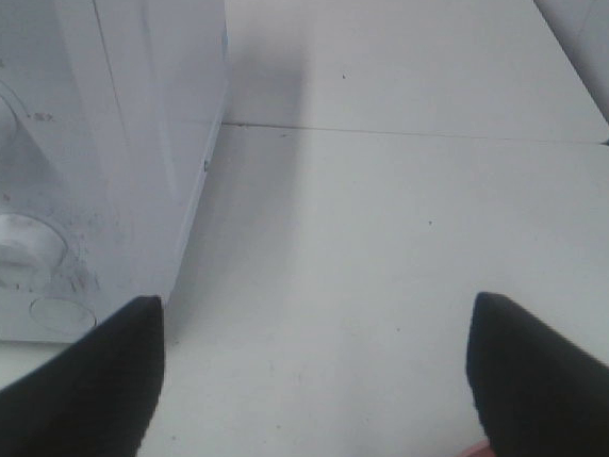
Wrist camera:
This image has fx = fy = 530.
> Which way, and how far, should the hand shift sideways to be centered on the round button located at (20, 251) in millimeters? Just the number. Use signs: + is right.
-130
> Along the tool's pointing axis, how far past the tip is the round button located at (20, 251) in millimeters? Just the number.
117
